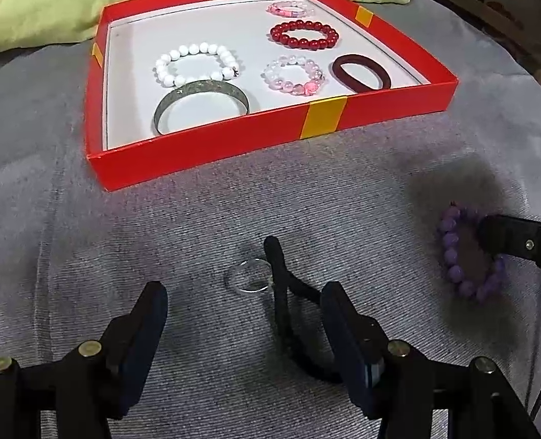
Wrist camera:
Does the spot at pixel column 291, row 42 lie beyond 7 in of the camera? Yes or no?
yes
Need to know the nearer one: the spot at pixel column 31, row 100 or the spot at pixel column 197, row 336. Answer in a sentence.
Pretty sure it's the spot at pixel column 197, row 336.
I need to know: is the spot at pixel column 92, row 356 nearer the camera than the spot at pixel column 339, row 305 is? Yes or no?
yes
How do the spot at pixel column 259, row 58 and the spot at pixel column 457, row 313 compare, which is closer to the camera? Answer in a sentence.
The spot at pixel column 457, row 313 is nearer.
Distance from the spot at pixel column 259, row 58 to the spot at pixel column 339, row 305? Measure in inches. A rough figure will do. Tell me briefly.
approx 8 in
Tell me how far it is between the spot at pixel column 31, row 100 and the spot at pixel column 291, row 42. Measure in inches. A rough figure will do. Tell me briefly.
About 10 in.
